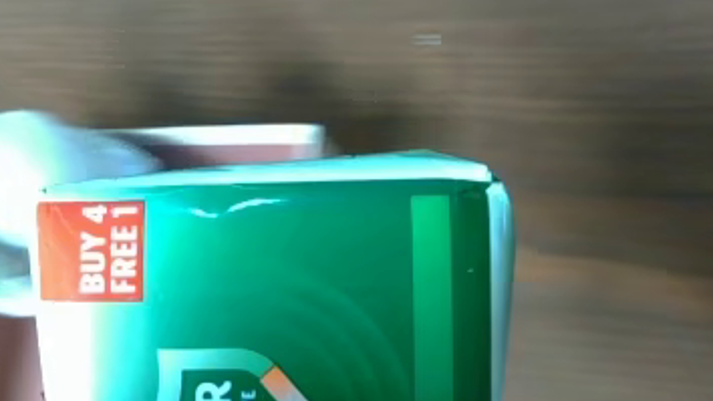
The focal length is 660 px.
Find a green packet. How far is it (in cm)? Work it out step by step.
Position in the image: (272, 311)
Endpoints: (45, 386), (500, 386)
Size in pixels = 500 - 45 = 455 px
Real size ~ 4.8 cm
Depth = focal length * real size / size in pixels = 660 * 4.8 / 455 = 7.0 cm
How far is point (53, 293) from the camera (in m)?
0.069
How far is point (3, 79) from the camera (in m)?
0.410
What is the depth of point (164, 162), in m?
0.245
